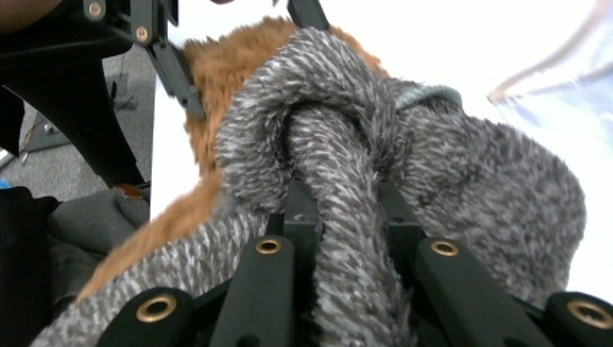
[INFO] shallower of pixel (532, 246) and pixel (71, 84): Pixel (532, 246)
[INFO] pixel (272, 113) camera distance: 9.1 centimetres
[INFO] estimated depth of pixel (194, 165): 26.1 centimetres
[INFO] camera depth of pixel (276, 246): 7.0 centimetres
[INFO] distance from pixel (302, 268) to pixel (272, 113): 4.4 centimetres
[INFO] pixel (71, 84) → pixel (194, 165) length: 22.8 centimetres
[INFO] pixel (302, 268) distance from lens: 7.6 centimetres
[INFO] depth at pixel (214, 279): 8.4 centimetres
